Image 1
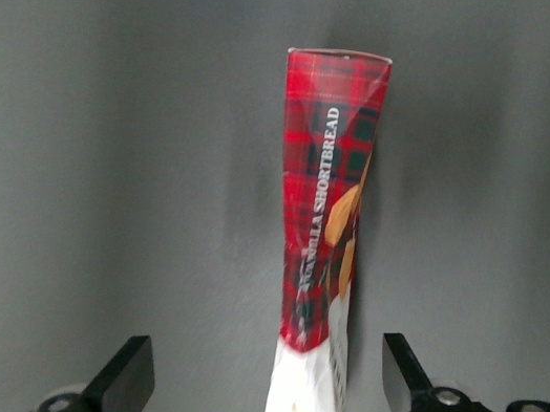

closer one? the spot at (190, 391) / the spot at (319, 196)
The spot at (319, 196).
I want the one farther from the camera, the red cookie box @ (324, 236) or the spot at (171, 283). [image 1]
The spot at (171, 283).
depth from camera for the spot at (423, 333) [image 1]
Roughly 272 mm.
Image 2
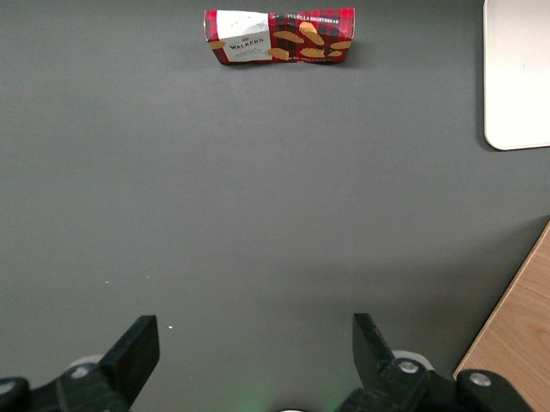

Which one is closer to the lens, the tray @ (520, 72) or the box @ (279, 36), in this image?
The box.
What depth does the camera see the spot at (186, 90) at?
Roughly 550 mm.
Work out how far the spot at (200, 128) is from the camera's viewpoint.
Roughly 560 mm.
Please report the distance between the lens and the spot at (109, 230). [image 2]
Roughly 597 mm.
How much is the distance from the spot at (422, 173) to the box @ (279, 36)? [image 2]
Roughly 318 mm.
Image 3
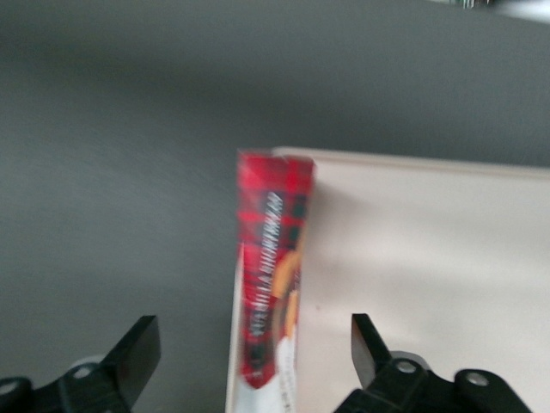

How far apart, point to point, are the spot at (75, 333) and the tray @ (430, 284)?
Roughly 307 mm.
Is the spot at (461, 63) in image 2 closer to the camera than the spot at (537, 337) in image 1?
Nope.
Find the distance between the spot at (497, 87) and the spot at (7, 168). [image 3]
Roughly 432 mm.
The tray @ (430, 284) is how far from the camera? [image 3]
Roughly 285 mm.
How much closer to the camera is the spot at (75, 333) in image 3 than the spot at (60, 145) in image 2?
289 mm.
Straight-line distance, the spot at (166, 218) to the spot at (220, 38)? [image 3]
Roughly 164 mm.
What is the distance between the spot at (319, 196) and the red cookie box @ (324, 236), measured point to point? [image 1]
Roughly 17 mm.
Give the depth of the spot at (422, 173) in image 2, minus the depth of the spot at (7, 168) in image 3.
278 mm.
